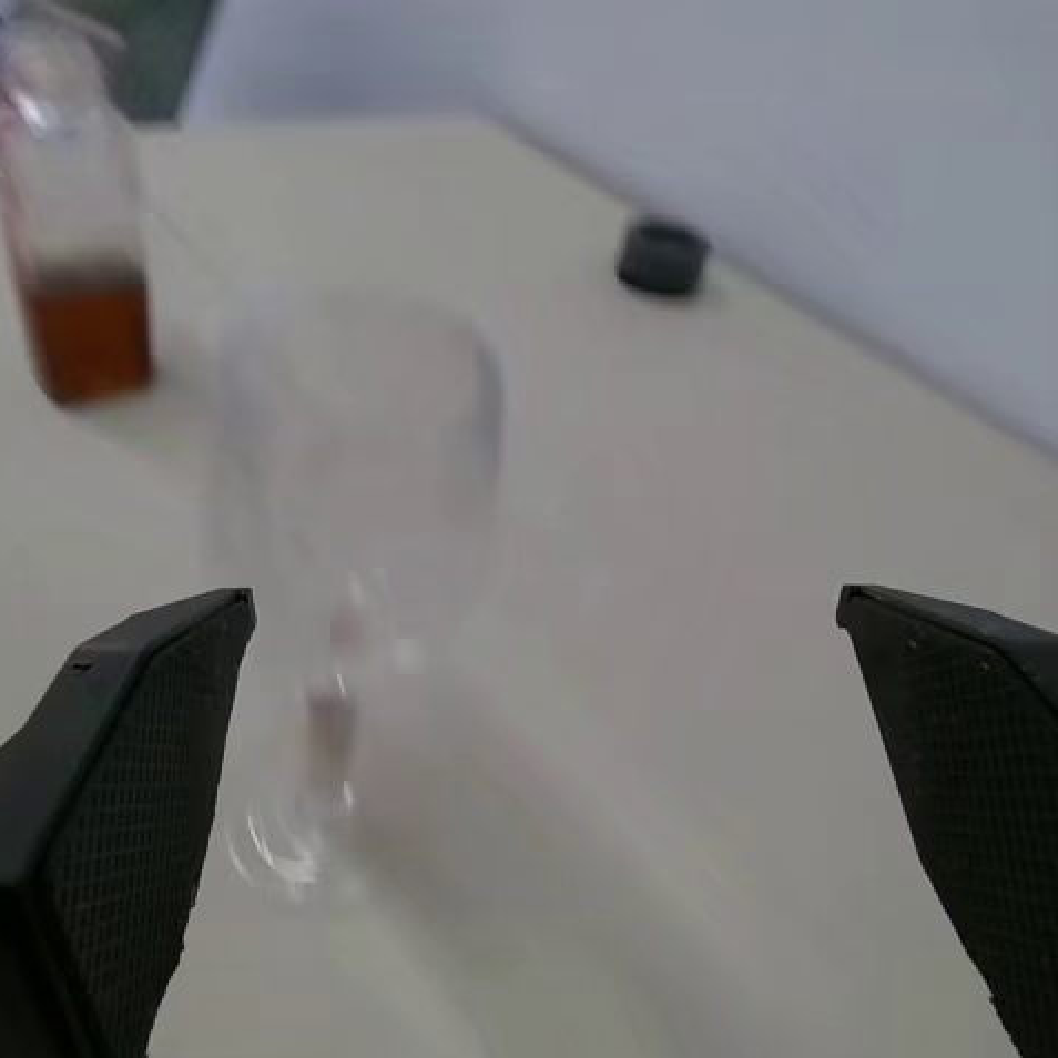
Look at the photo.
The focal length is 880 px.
With the gripper opened to 10 cm, will the drink at (85, 316) fit between the fingers?
yes
Give me the range from the camera to the bottle. Use cm. Roughly is fine.
37
Looking at this photo, what's the depth of the drink at (85, 316)? Use cm. Roughly is fine.
42
